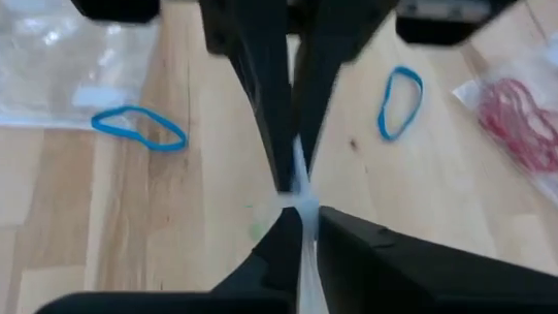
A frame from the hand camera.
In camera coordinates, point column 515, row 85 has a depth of 32.0 centimetres.
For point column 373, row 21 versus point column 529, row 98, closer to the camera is point column 373, row 21.
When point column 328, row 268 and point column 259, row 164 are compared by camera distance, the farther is point column 259, row 164.
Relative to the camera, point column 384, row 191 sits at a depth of 27.2 centimetres.
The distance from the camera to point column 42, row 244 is 23.9 centimetres.
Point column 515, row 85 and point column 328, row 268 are 33.2 centimetres apart.
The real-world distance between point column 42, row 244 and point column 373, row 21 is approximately 26.5 centimetres.
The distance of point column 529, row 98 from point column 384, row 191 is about 17.4 centimetres.
